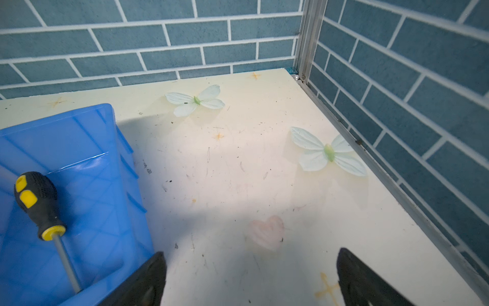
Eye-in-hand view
- How much do the fingers need to go left or right to get in line with the screwdriver? (in inches)
= left 7.6
- How much do the fingers need to go left or right to get in line with the blue bin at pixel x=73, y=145? (in inches)
= left 7.9
- How far must I push the gripper forward so the fingertips line up with the blue bin? (in inches) Digits only.
= 5.0
